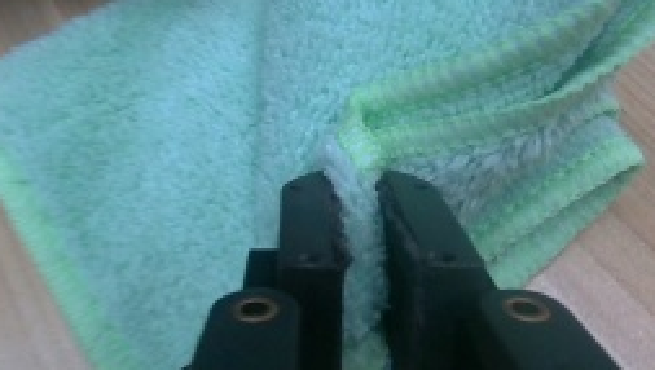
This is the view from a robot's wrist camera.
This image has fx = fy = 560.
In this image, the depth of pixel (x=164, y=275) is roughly 11 cm.
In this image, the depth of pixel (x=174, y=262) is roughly 11 cm.
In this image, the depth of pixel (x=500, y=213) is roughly 10 cm.
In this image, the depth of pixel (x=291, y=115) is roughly 10 cm.
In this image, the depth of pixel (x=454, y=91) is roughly 10 cm.
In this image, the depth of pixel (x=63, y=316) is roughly 13 cm.
